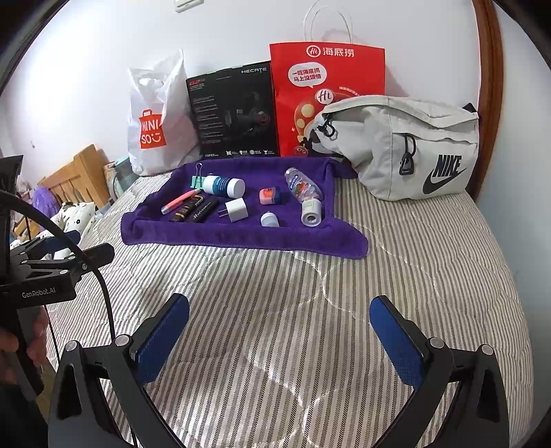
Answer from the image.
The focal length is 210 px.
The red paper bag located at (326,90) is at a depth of 13 inches.
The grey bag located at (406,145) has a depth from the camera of 10 inches.
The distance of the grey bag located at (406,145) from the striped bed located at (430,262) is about 7 inches.
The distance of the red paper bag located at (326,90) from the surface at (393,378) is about 18 inches.
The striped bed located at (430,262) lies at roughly 9 inches from the camera.
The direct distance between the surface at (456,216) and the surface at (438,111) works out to 8 inches.
